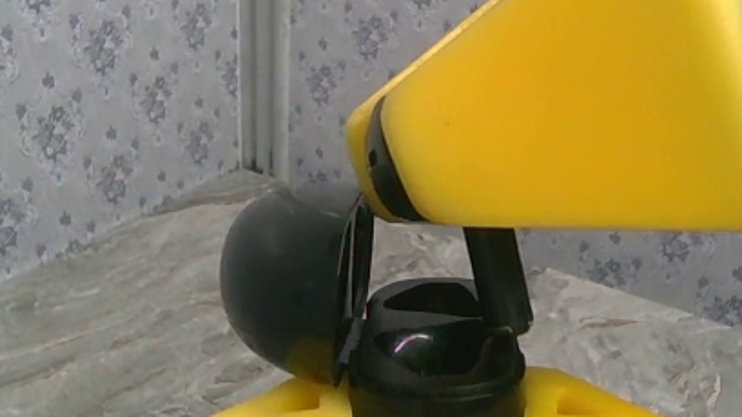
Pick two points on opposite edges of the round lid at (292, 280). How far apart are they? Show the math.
Actual size ~ 2.0 cm
Opposite edges: (285, 368), (301, 191)
Size in the image = sqrt((301 - 285)**2 + (368 - 191)**2) = 178 px
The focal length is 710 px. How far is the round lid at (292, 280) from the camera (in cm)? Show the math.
Distance = focal length * actual size / size in the image = 710 * 2.0 / 178 = 8.0 cm
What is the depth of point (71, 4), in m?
0.594
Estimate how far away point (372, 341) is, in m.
0.081
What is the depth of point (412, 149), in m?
0.074
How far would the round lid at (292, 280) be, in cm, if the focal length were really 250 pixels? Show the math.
Distance = focal length * actual size / size in the image = 250 * 2.0 / 178 = 2.8 cm
